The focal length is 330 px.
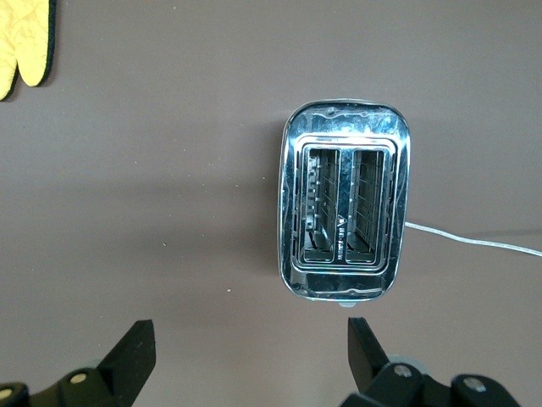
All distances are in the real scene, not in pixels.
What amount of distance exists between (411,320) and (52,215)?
69.2 cm

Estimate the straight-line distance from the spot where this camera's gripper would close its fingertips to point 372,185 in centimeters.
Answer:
32.9

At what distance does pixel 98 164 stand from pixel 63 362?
0.41m

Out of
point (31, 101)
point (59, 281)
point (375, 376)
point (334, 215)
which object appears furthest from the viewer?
point (59, 281)

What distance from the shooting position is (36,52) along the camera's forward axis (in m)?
0.52

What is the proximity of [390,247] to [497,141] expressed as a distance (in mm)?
317

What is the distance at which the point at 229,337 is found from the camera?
62.7 centimetres

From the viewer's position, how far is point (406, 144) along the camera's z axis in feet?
1.25

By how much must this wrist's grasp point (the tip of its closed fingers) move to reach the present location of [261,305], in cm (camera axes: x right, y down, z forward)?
(-1.1, 12.9, 45.0)

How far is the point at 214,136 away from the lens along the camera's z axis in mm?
562

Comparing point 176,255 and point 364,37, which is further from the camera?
point 176,255

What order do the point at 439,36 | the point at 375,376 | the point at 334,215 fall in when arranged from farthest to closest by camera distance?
the point at 439,36
the point at 334,215
the point at 375,376

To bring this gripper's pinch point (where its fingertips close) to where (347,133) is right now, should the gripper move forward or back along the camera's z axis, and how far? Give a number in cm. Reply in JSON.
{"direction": "forward", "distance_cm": 21.4}

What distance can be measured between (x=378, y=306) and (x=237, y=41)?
1.735 feet

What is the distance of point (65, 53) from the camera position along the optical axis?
0.55m

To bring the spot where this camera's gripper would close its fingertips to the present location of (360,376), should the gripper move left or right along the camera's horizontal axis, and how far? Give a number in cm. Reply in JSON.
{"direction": "right", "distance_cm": 4.4}

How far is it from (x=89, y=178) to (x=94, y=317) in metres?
0.27

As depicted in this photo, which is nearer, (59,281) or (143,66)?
(143,66)

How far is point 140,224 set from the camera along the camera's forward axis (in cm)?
59.1

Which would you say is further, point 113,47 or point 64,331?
point 64,331

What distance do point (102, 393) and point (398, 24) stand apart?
605 millimetres

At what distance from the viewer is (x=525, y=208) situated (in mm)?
566

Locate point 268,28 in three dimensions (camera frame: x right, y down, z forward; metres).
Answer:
(-0.008, -0.287, 0.530)

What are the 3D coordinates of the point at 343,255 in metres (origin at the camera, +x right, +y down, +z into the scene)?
(0.088, 0.064, 0.411)

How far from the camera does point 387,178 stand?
0.39 metres

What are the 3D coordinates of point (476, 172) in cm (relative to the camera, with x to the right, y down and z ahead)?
(34.9, -5.5, 55.8)

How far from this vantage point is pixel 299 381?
640 mm
